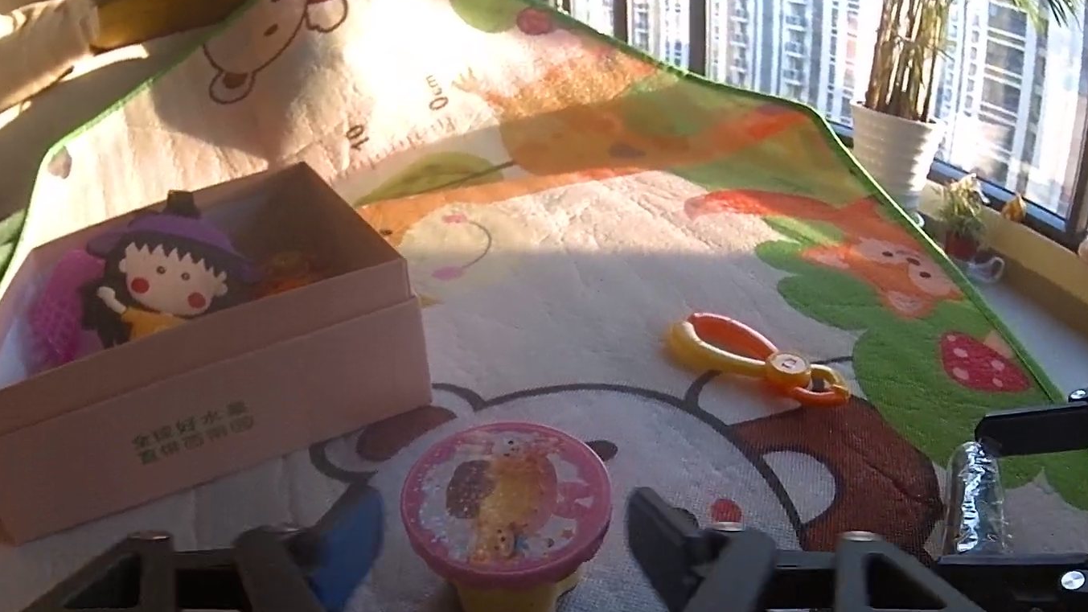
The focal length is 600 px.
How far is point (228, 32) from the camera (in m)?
0.637
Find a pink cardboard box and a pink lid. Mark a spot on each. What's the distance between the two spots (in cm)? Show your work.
Pink cardboard box: at (167, 412), depth: about 19.2 cm
Pink lid: at (511, 503), depth: about 14.9 cm
Offset in the image plane: about 12.4 cm
Depth offset = 19.2 - 14.9 = 4.3 cm
Straight-line distance = sqrt(offset in the image plane^2 + depth offset^2) = sqrt(12.4^2 + 4.3^2) = 13.1 cm
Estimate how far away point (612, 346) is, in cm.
28.5
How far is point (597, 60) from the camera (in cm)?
64.0
